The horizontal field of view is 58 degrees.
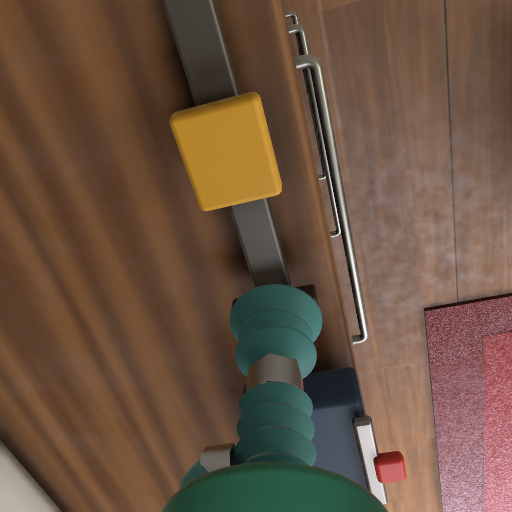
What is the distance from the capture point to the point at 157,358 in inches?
14.95

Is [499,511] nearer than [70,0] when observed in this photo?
No

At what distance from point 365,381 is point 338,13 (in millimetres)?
1248

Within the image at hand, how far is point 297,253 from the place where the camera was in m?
0.321

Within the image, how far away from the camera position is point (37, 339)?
1.225 feet

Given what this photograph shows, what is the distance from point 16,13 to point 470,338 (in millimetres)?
1636

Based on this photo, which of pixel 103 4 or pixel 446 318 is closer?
pixel 103 4

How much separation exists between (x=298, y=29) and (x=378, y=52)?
0.533m

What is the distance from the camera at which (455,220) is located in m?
1.358

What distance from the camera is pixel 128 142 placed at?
0.283 m

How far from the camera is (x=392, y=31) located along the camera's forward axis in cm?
109.9

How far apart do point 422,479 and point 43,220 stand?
2189mm

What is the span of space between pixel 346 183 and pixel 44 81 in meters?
1.116

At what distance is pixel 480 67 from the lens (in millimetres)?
1134

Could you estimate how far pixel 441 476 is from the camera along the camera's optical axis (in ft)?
6.529

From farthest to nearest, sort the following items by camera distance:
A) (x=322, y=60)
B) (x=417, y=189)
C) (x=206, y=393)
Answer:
(x=417, y=189), (x=322, y=60), (x=206, y=393)

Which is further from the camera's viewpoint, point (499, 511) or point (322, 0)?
point (499, 511)

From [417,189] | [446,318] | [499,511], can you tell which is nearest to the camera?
[417,189]

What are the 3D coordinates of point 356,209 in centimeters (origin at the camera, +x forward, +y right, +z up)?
(135.1, 29.7, 13.7)

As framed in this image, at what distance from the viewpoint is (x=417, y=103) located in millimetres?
1185

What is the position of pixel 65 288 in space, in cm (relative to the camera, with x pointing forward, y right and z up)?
(34.5, -14.3, -2.4)

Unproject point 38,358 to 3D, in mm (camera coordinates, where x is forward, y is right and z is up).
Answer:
(385, -183, -86)

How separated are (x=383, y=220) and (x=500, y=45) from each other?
0.524 m
